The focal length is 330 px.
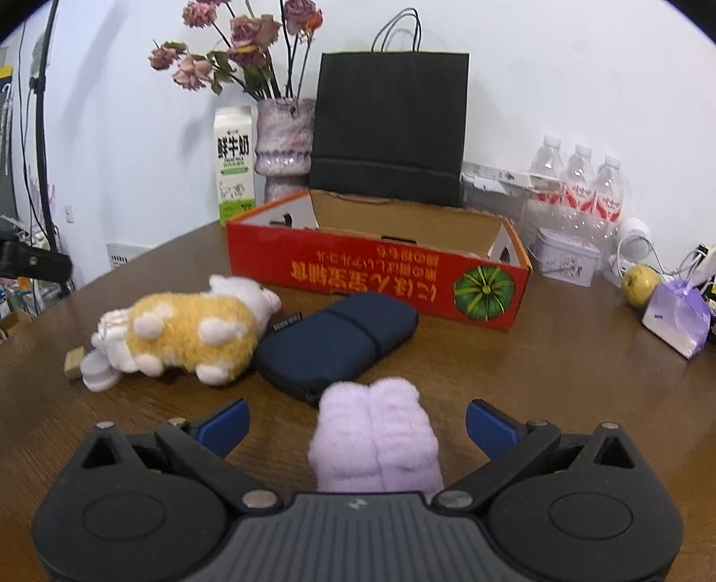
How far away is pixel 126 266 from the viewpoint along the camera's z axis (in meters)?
0.42

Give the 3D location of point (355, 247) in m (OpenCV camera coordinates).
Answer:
(-0.002, -0.073, 0.313)

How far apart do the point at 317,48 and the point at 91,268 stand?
1.33 metres

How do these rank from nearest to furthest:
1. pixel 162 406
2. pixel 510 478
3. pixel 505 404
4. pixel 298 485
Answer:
pixel 510 478
pixel 298 485
pixel 162 406
pixel 505 404

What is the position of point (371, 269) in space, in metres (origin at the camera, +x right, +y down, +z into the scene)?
(0.013, -0.052, 0.321)

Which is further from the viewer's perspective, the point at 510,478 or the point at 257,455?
the point at 257,455

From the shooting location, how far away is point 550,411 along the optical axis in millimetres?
219

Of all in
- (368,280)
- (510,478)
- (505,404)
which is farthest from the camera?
(368,280)

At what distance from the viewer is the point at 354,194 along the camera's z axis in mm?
526

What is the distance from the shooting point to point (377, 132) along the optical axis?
46.7 cm

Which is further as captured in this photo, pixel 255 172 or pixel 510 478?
pixel 255 172

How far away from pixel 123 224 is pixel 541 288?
1240 millimetres

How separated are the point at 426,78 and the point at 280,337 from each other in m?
0.44

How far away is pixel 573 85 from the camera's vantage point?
1.265ft

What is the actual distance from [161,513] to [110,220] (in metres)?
1.33

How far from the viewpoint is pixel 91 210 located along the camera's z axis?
3.159 ft

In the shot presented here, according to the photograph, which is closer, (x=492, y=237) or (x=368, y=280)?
(x=368, y=280)

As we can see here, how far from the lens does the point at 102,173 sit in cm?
85.0

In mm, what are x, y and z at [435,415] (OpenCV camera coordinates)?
(53, 63, 218)

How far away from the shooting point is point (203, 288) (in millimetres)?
360

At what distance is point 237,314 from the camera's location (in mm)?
213

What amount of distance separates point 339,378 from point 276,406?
47 millimetres

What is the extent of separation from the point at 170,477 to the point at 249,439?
0.14 metres
